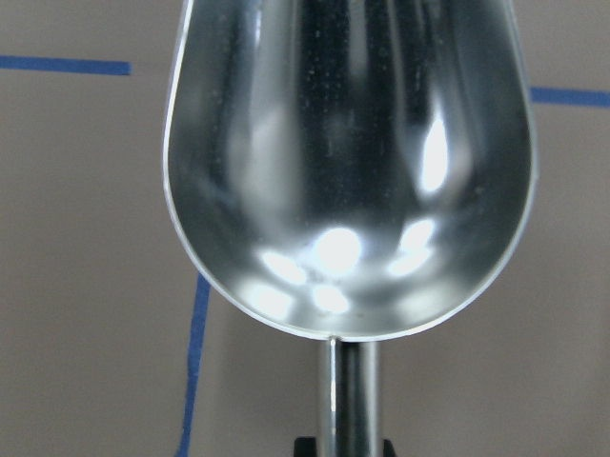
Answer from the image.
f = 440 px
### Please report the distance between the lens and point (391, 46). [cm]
11.8 centimetres

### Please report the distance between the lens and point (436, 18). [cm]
11.6 centimetres

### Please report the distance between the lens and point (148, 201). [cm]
30.1 centimetres

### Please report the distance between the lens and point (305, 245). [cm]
11.9 centimetres

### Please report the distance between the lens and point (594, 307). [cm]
26.6 centimetres

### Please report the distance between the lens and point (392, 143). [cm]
12.0 centimetres

